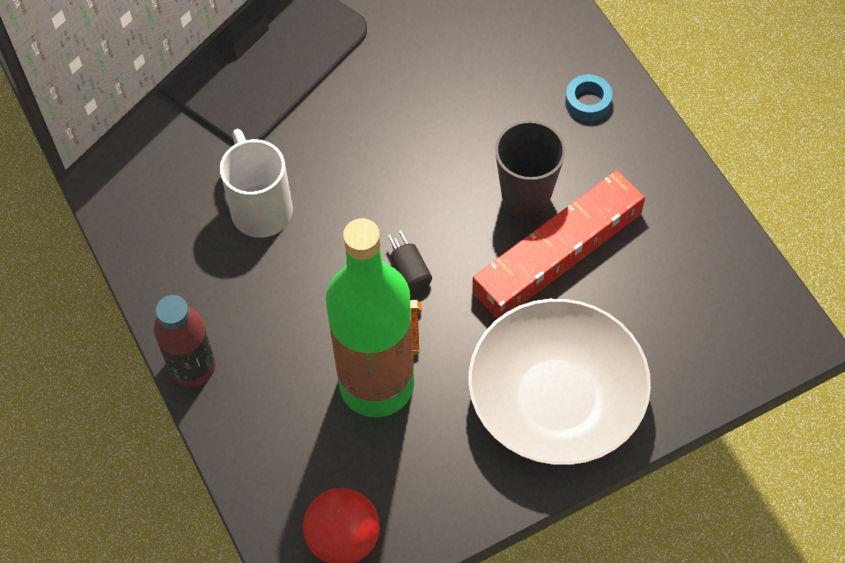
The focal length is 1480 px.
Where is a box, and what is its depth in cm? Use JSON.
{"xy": [558, 244], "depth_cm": 152.6}
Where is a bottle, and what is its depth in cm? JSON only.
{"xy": [183, 342], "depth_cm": 141.5}
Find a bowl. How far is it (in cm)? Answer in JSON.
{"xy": [559, 381], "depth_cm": 148.9}
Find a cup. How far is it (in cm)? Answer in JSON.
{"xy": [528, 159], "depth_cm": 157.1}
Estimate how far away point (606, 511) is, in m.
2.057
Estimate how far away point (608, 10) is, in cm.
246.6
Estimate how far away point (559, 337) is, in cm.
150.3
